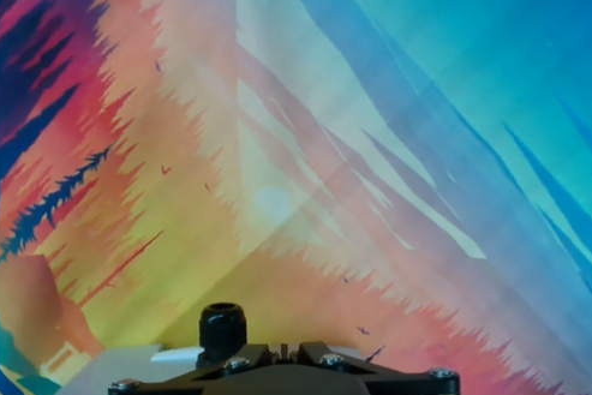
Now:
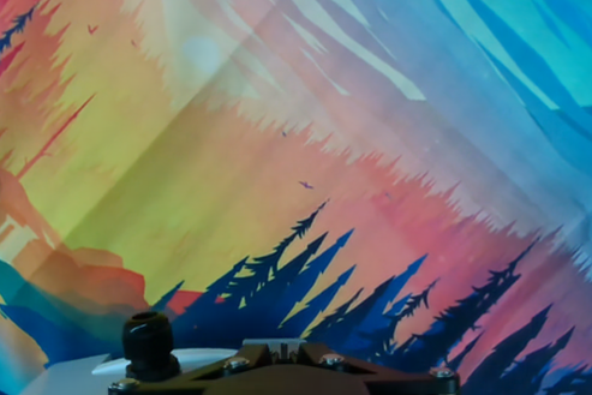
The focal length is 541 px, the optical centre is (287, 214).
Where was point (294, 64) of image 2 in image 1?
[361, 216]
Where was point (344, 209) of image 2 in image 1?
[398, 356]
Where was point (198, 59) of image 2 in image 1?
[268, 206]
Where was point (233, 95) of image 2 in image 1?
[299, 241]
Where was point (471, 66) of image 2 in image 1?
[531, 231]
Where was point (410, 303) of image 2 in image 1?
out of view
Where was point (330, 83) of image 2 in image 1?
[394, 237]
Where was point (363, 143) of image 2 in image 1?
[422, 295]
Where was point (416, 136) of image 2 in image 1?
[473, 292]
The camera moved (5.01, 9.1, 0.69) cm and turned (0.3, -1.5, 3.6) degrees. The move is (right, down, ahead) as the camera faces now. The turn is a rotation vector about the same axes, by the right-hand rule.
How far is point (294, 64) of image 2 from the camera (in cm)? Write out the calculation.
Same point in image 1: (361, 216)
Lens distortion: small
With the camera's turn undone = (361, 216) rotated by (-0.3, 1.5, -3.6) degrees = (376, 214)
Shift in y = 214 − 64 = 150 px
Pixels from centre = 214 − 214 = 0 px
Depth = (focal length × move down − pixels from centre × move ahead) / shift = (541 × 9.1 − 0 × 0.69) / 150 = (4923.1 − 0) / 150 = 4923.1 / 150 = 32.8 cm
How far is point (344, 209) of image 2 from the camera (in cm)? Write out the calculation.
Same point in image 1: (398, 356)
Lens distortion: small
With the camera's turn undone = (398, 356) rotated by (-0.3, 1.5, -3.6) degrees = (422, 352)
Shift in y = 352 − 209 = 143 px
Pixels from centre = 352 − 214 = 138 px
Depth = (focal length × move down − pixels from centre × move ahead) / shift = (541 × 9.1 − 138 × 0.69) / 143 = (4923.1 − 95.22) / 143 = 4827.88 / 143 = 33.8 cm
